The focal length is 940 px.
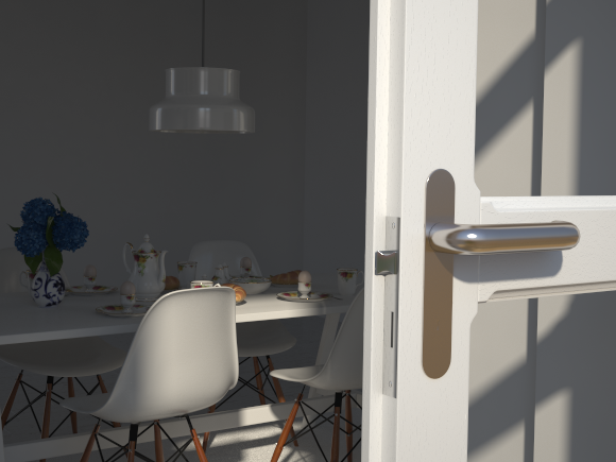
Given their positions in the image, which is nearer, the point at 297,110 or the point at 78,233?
the point at 78,233

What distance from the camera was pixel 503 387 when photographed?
5.68ft

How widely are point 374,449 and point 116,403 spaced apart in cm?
169

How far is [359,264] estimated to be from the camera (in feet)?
21.9

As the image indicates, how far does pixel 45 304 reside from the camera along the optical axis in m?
3.01

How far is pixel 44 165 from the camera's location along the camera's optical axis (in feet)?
19.7

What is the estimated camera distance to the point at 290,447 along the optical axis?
379 cm

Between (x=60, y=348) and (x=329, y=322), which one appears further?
(x=329, y=322)

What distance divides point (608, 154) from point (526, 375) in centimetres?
43

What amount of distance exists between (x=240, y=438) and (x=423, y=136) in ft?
10.2

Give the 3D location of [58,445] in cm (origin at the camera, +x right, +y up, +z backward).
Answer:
(-82, -70, -307)

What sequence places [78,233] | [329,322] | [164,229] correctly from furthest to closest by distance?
[164,229], [329,322], [78,233]

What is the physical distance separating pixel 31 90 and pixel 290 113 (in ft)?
6.57

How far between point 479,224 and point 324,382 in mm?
2112

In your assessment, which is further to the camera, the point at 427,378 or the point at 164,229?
the point at 164,229

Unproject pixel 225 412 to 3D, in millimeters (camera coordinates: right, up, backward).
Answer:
(-301, -662, -3440)

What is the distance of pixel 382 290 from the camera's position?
977mm

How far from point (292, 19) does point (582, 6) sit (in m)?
5.69

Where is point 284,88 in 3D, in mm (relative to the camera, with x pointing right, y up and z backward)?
(-181, 1069, -7042)

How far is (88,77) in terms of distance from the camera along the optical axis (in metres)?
6.15

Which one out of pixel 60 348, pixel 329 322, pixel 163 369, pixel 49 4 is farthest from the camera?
pixel 49 4

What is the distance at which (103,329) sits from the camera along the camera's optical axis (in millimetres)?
2710

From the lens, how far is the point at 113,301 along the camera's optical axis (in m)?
3.21
